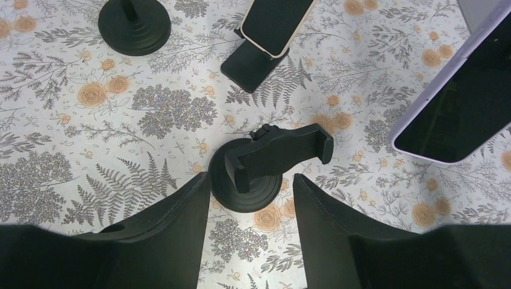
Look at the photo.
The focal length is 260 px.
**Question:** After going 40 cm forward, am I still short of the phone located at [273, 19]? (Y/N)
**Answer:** N.

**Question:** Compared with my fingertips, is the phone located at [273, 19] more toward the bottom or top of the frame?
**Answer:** Top.

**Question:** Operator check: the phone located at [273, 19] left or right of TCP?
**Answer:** Right.

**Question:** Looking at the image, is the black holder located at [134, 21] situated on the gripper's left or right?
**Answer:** Left.

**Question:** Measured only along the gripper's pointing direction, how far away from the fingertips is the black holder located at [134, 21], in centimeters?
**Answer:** 33.8 cm.

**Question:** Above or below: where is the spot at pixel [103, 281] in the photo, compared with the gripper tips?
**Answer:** Below.

